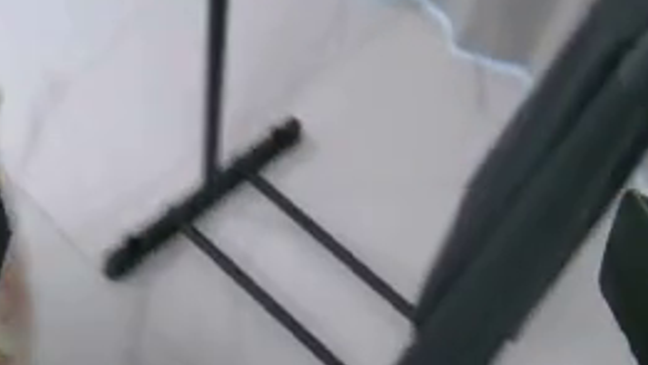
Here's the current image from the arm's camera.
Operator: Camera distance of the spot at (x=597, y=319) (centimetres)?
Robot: 124 cm
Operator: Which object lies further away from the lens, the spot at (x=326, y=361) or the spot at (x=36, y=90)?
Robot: The spot at (x=36, y=90)
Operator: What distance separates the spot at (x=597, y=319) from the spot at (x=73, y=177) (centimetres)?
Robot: 83 cm
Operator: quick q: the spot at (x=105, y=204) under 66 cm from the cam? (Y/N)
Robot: N
